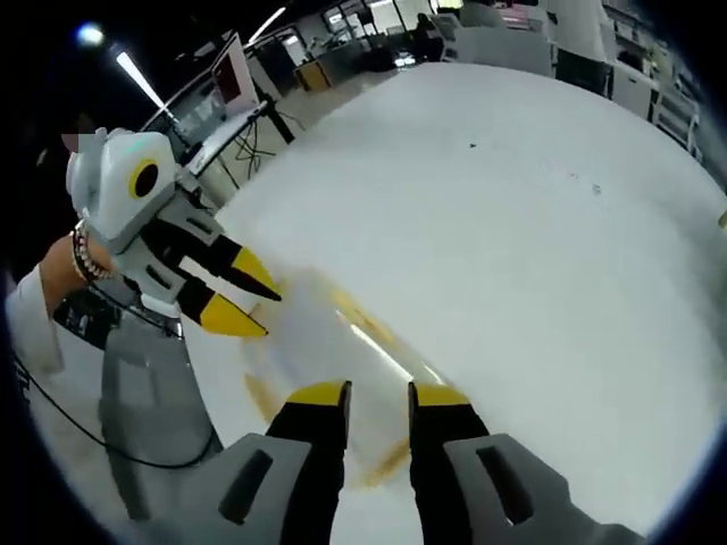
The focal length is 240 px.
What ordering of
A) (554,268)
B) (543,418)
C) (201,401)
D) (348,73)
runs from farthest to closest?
1. (348,73)
2. (201,401)
3. (554,268)
4. (543,418)

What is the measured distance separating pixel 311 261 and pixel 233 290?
0.159 m

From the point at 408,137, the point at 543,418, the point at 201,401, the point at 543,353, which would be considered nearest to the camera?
the point at 543,418

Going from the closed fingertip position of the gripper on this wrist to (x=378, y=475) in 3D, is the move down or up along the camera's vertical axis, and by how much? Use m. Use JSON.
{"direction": "down", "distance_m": 0.127}

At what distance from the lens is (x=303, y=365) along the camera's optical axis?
24.5cm

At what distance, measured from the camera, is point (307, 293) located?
290mm

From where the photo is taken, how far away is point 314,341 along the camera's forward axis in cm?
25.5

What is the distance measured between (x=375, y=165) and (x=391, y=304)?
0.255m

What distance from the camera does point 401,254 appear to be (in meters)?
0.271

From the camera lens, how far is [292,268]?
1.057 ft

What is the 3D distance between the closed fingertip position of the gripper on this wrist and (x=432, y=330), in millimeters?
101

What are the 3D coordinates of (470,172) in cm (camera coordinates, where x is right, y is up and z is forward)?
(13.9, 14.7, 29.9)

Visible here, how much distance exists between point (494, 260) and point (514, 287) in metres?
0.036

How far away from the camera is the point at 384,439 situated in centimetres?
18.1

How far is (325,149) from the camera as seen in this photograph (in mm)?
477

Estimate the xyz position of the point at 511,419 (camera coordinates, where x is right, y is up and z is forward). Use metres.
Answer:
(0.118, -0.123, 0.152)

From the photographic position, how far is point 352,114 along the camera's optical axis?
55.4cm

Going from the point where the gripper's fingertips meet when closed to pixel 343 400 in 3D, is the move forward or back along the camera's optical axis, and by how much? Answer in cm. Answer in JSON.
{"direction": "back", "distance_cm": 4.2}

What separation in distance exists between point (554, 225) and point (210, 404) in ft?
1.704

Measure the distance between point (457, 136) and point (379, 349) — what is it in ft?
1.204

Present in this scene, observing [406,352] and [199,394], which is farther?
[199,394]

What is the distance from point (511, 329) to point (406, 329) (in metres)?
0.102

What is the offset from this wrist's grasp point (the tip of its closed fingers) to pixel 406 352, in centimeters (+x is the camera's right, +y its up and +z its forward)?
(2.0, -1.7, 8.8)

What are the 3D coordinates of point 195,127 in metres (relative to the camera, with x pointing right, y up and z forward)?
(-3.469, 2.906, 3.068)

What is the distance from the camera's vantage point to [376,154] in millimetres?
394

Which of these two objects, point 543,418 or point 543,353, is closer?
point 543,418

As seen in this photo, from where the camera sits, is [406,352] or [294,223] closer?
[406,352]
